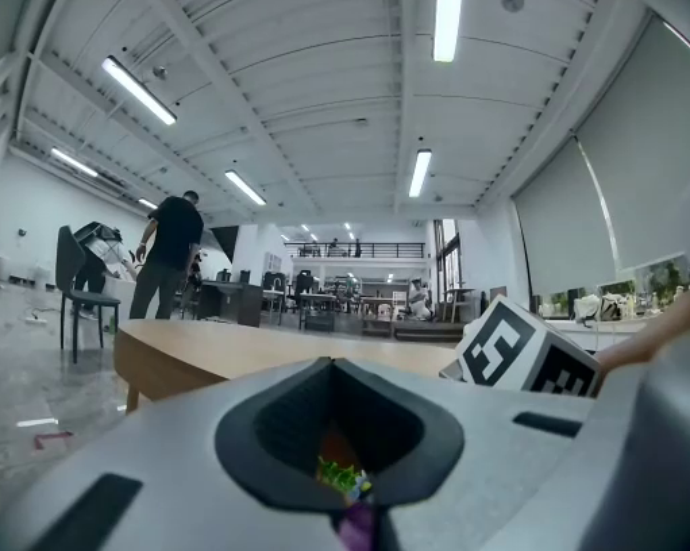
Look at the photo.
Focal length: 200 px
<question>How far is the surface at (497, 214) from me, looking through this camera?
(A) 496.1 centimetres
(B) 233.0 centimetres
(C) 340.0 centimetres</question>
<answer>(C)</answer>
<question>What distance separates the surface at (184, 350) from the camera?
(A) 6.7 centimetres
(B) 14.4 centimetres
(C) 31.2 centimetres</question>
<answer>(C)</answer>
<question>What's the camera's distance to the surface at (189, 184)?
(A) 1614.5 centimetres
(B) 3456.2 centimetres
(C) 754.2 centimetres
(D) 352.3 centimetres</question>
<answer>(D)</answer>
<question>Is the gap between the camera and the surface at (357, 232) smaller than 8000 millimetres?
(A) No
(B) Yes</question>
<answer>(B)</answer>
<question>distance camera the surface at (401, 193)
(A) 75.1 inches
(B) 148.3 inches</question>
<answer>(B)</answer>
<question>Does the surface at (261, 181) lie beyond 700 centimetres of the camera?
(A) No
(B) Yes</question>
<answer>(A)</answer>
